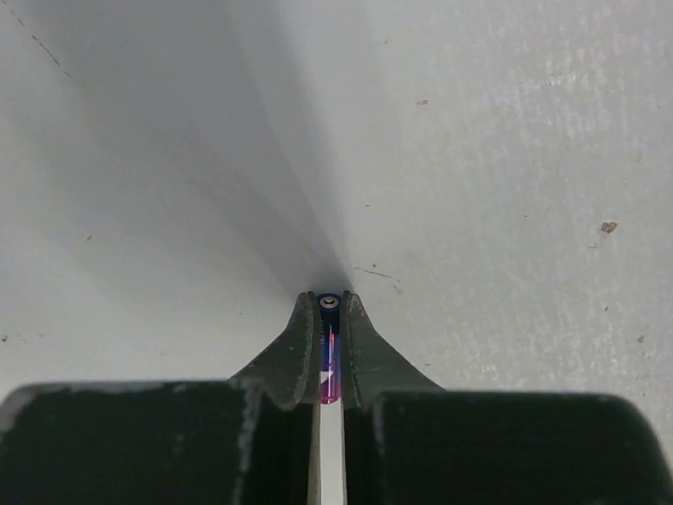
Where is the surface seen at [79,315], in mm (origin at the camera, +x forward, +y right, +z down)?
(161, -93, 23)

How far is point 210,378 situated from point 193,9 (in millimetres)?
130

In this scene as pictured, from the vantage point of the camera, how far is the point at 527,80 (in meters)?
0.113

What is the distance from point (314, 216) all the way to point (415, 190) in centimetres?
3.1

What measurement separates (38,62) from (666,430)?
0.800 feet

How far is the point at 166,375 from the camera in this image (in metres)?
0.172

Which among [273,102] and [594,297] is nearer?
[273,102]

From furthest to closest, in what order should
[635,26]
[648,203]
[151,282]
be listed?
[151,282] → [648,203] → [635,26]

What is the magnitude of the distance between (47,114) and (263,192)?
65 millimetres

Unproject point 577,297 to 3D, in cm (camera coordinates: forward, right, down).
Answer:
(14.3, 7.8, 1.5)

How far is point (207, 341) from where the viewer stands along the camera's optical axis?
0.162 m

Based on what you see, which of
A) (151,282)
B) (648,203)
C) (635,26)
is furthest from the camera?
(151,282)

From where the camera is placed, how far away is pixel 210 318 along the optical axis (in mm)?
157

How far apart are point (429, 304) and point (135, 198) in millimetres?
99

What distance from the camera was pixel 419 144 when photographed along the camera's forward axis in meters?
0.123

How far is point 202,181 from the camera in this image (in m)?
0.132

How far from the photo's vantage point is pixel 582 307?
145 mm

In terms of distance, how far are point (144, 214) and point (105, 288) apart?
0.035 metres

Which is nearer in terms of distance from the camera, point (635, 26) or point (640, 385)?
point (635, 26)

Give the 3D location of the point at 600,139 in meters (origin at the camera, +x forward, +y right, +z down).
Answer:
(0.119, 0.071, -0.030)

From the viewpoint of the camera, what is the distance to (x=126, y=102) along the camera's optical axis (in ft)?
0.402

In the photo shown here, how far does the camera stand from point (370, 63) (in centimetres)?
11.4

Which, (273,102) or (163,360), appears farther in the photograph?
(163,360)
